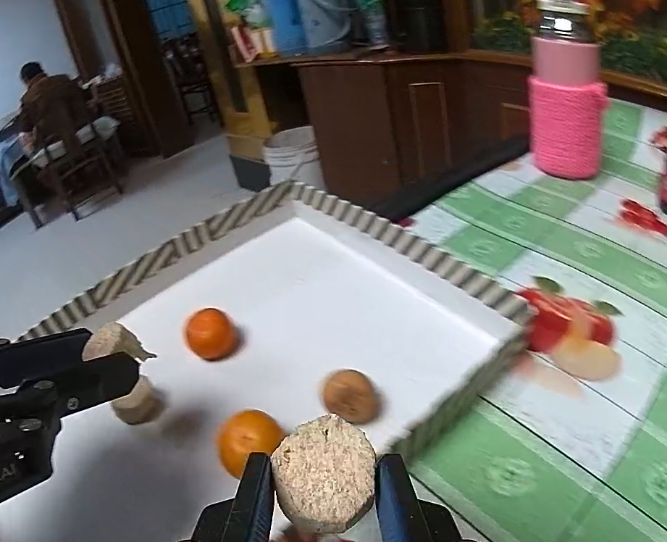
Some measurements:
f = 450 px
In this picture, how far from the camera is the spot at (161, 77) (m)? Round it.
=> 3.34 metres
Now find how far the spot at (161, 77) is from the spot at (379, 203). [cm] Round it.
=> 365 centimetres
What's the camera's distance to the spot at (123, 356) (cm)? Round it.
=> 17 centimetres
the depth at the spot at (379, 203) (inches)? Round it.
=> 16 inches
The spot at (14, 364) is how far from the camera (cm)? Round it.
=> 15 centimetres
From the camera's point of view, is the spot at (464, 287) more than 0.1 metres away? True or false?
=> true
